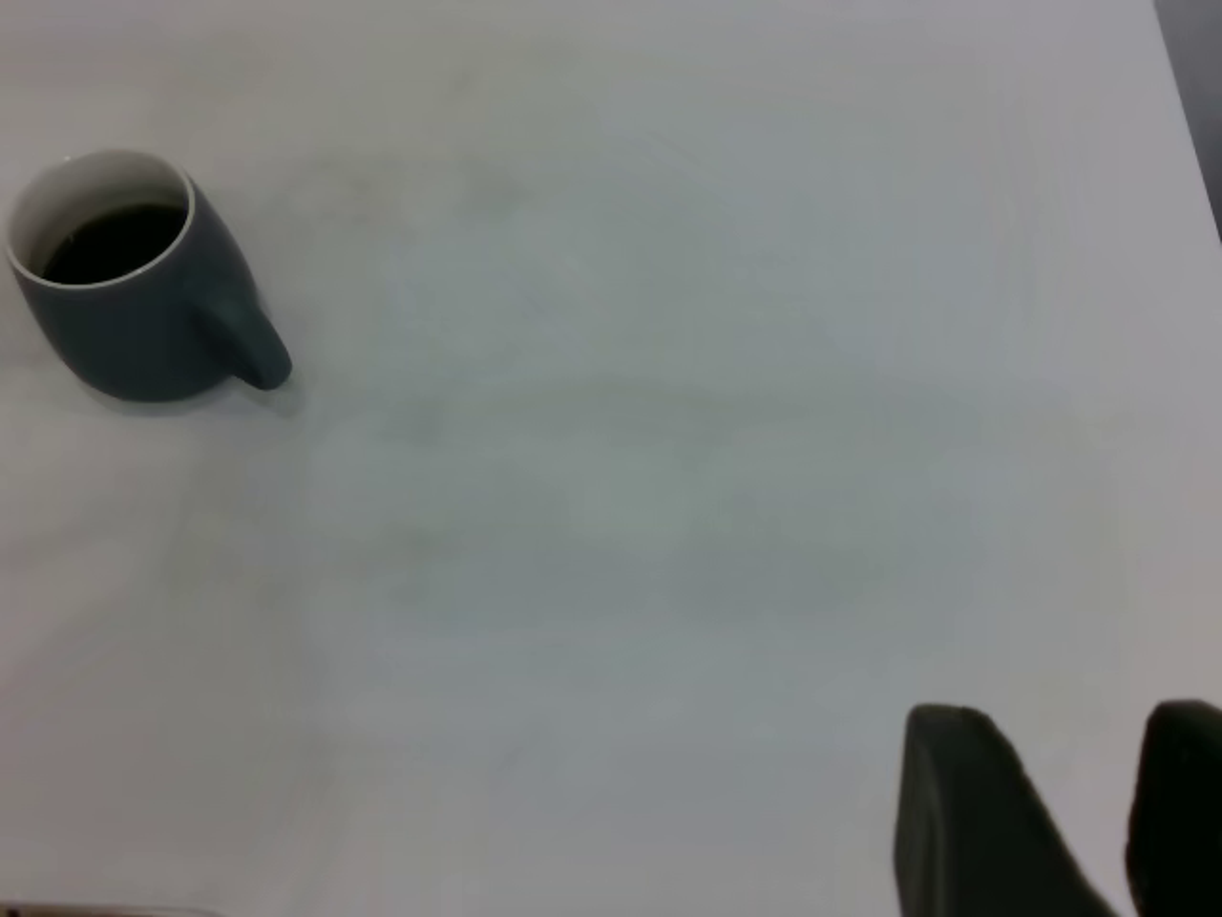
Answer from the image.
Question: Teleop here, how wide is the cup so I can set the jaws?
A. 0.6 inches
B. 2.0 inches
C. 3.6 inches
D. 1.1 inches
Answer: C.

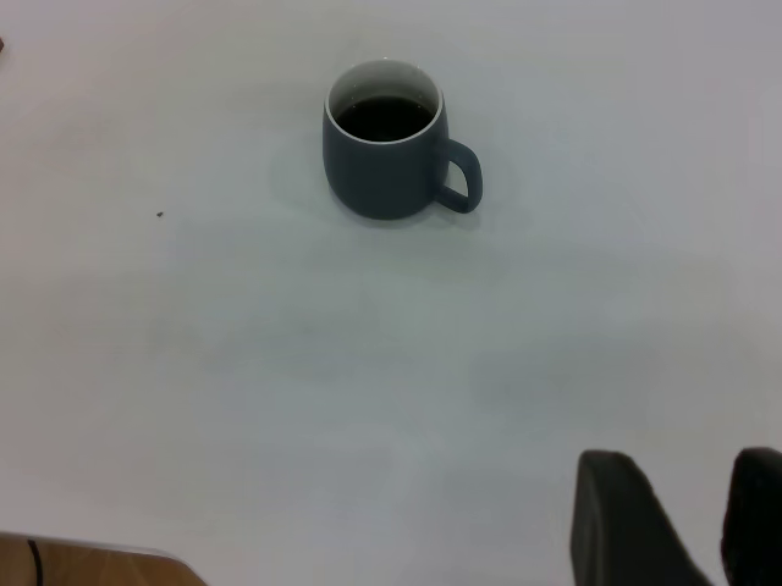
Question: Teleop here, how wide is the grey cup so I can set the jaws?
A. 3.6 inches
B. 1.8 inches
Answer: A.

